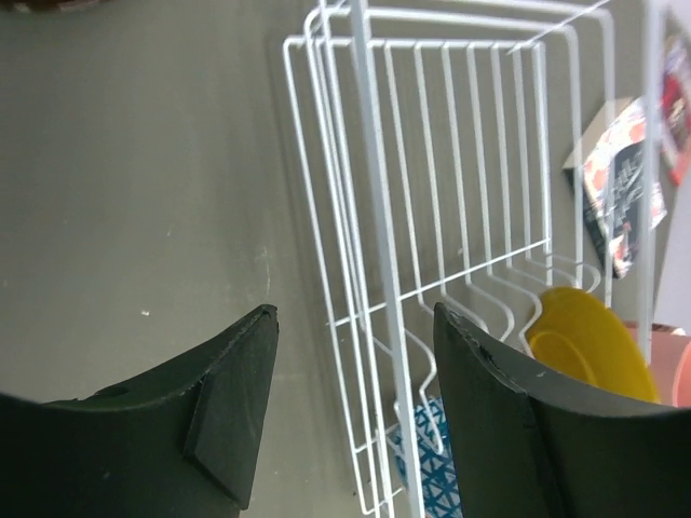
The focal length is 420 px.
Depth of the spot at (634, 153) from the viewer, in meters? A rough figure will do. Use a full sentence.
In this image, the depth of the spot at (634, 153) is roughly 0.53 meters.

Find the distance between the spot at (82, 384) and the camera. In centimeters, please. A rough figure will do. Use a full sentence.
Looking through the camera, the spot at (82, 384) is about 23 centimeters away.

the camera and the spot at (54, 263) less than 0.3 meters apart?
yes

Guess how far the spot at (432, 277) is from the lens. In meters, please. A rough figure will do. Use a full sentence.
In this image, the depth of the spot at (432, 277) is roughly 0.38 meters.

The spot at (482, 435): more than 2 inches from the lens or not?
yes

